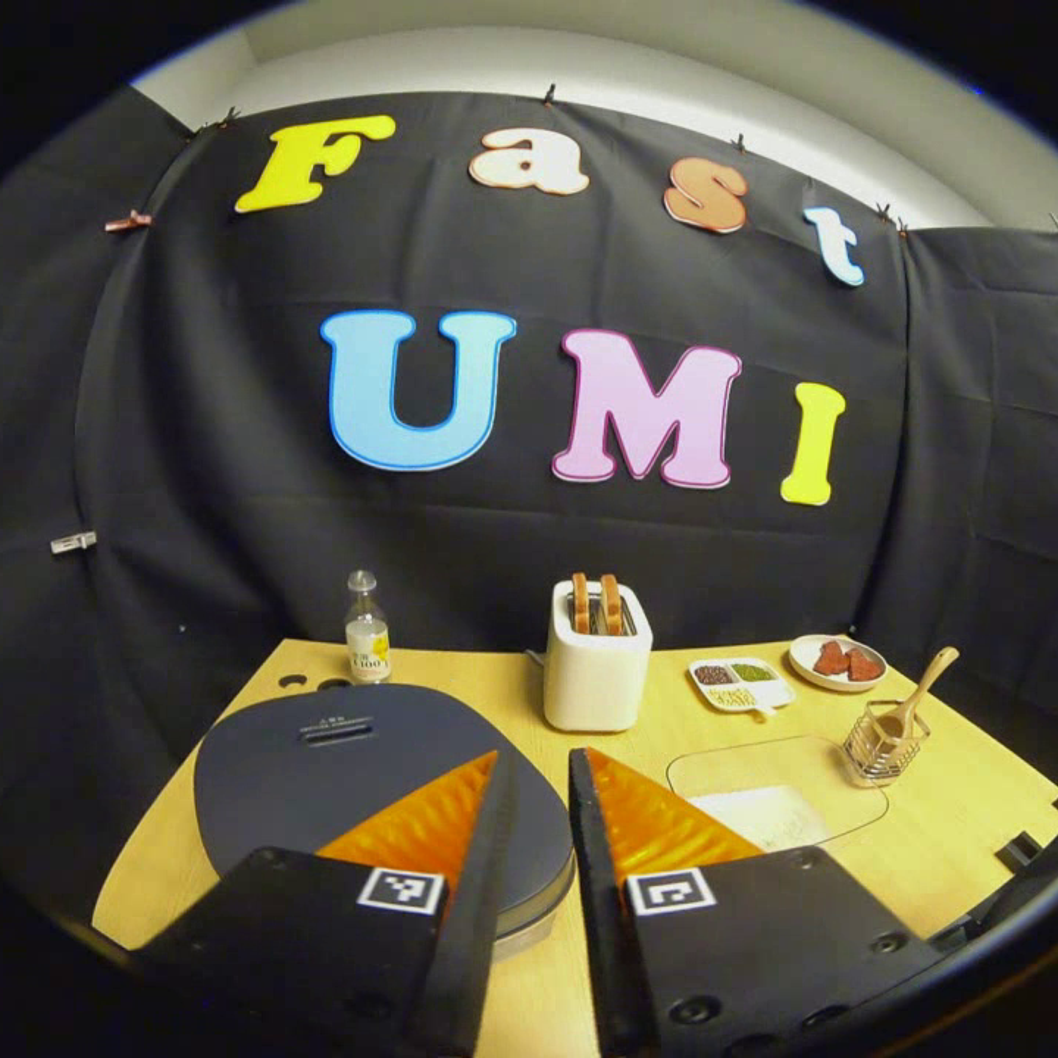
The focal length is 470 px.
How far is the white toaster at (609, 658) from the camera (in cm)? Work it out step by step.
True size ~ 12.7 cm
Edges: (547, 654), (647, 662)
Apparent size = sqrt((647 - 547)**2 + (662 - 654)**2) = 100 px
Distance = focal length * true size / apparent size = 470 * 12.7 / 100 = 59.7 cm
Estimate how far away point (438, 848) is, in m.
0.089
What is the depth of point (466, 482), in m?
0.789
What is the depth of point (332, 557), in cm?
77.0
